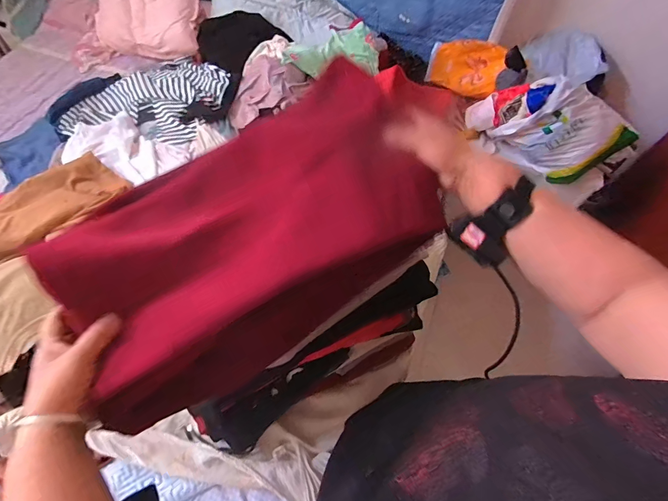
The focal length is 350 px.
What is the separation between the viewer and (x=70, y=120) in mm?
1204

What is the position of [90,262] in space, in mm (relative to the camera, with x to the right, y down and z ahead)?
(-259, 13, 374)

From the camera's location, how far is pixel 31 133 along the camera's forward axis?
3.906 ft

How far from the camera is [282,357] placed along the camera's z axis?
0.627 metres

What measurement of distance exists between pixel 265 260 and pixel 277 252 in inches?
0.72

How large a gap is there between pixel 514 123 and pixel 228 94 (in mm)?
959

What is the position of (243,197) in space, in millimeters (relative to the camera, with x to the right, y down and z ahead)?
(-116, -67, 450)

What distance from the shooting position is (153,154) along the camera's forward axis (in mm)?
1067

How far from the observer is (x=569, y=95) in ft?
3.620

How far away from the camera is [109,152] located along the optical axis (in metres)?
1.082

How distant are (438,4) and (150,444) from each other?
1.540m

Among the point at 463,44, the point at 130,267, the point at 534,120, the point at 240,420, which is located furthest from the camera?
the point at 463,44

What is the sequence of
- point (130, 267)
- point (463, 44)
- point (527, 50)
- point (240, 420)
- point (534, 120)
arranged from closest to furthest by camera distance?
point (130, 267) < point (240, 420) < point (534, 120) < point (463, 44) < point (527, 50)

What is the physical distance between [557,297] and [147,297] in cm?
47.0

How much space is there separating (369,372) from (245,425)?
0.995 feet

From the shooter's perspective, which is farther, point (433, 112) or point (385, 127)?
point (433, 112)

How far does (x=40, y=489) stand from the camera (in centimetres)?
28.4

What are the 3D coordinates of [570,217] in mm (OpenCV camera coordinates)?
(257, -36, 383)

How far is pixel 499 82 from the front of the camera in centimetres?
127.0

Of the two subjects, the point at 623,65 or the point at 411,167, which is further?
the point at 623,65

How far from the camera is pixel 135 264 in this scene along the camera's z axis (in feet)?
1.325

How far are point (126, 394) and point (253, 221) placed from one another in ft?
0.787

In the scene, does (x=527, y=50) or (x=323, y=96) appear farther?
(x=527, y=50)
